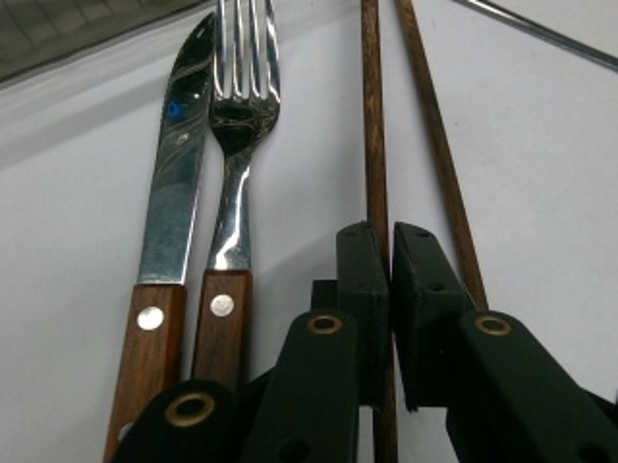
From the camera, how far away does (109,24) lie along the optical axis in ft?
0.507

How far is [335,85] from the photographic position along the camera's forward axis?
154 millimetres

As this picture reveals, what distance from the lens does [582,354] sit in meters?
0.115

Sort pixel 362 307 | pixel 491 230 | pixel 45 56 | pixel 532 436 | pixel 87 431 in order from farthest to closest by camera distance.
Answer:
1. pixel 45 56
2. pixel 491 230
3. pixel 87 431
4. pixel 362 307
5. pixel 532 436

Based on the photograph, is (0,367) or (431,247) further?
(0,367)

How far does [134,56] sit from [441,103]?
0.114 metres

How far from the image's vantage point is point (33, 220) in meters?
0.133

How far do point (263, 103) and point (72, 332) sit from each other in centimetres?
9.2

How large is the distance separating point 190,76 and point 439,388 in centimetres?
12.9

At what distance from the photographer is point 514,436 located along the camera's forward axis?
0.049 metres

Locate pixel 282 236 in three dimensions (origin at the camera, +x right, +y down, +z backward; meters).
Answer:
(-0.008, 0.001, -0.131)

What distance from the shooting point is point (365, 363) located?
7.7cm

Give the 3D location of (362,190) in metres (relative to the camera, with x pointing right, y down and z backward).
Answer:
(0.018, -0.014, -0.137)

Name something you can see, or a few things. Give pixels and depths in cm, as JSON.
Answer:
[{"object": "fork", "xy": [236, 124], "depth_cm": 14.3}]

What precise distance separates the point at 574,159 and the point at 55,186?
0.174m

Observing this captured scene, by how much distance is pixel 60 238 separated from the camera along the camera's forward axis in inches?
5.15

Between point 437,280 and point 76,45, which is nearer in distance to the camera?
point 437,280

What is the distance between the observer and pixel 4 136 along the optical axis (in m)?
0.145
